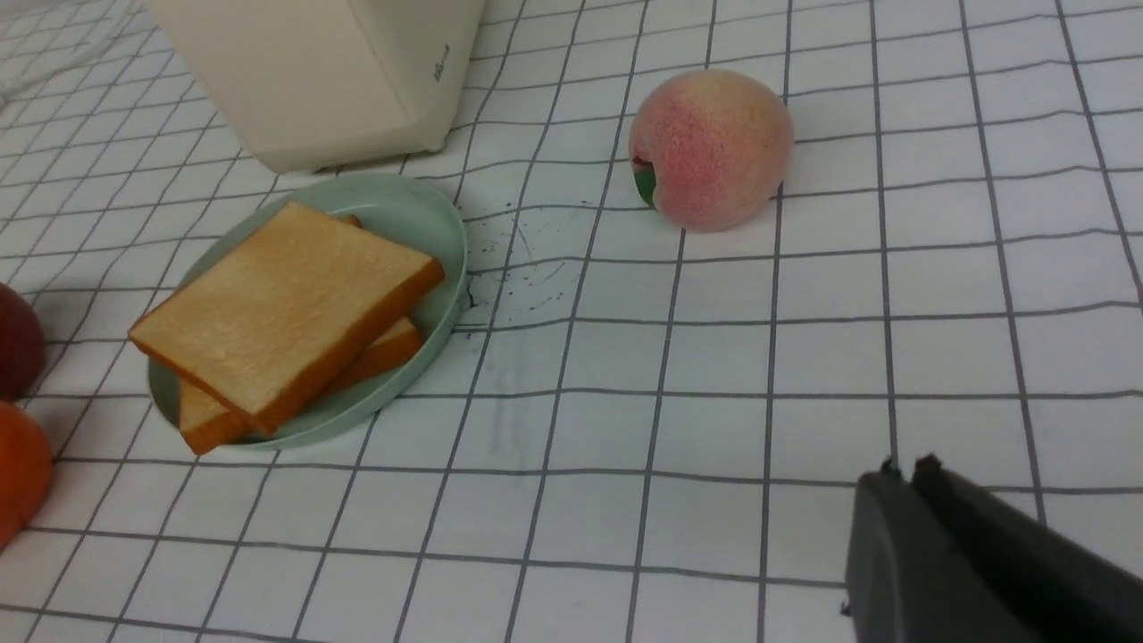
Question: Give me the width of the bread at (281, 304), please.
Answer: 0.115 m.

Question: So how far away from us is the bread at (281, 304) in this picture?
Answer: 0.402 m.

